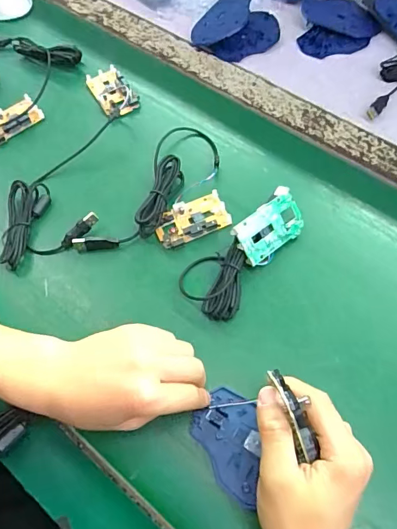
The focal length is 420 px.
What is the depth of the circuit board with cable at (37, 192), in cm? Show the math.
Endpoints: (133, 89), (8, 269)
Real size ≈ 25.7 cm
Apparent size = sqrt((133 - 8)^2 + (269 - 89)^2) = 219 px
Distance from the camera = focal length * real size / apparent size = 420 * 25.7 / 219 = 49.3 cm
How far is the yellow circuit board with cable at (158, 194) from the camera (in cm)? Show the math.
Endpoints: (70, 246), (229, 215)
Real size ≈ 17.9 cm
Apparent size = sqrt((229 - 70)^2 + (246 - 215)^2) = 162 px
Distance from the camera = focal length * real size / apparent size = 420 * 17.9 / 162 = 46.4 cm
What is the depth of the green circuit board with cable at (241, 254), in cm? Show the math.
Endpoints: (184, 297), (290, 191)
Real size ≈ 14.8 cm
Apparent size = sqrt((290 - 184)^2 + (297 - 191)^2) = 150 px
Distance from the camera = focal length * real size / apparent size = 420 * 14.8 / 150 = 41.4 cm
